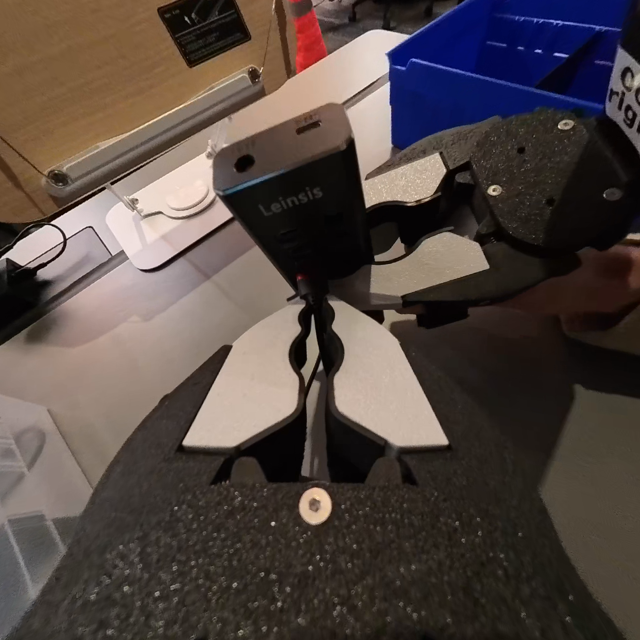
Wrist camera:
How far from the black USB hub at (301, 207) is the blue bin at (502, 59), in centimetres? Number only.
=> 50.0
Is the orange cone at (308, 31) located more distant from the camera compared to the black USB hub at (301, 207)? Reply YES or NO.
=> YES
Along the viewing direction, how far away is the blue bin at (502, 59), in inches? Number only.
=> 14.9
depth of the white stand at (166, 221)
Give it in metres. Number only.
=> 0.372
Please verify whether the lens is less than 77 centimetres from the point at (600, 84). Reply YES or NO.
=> YES
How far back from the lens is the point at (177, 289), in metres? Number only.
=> 0.318
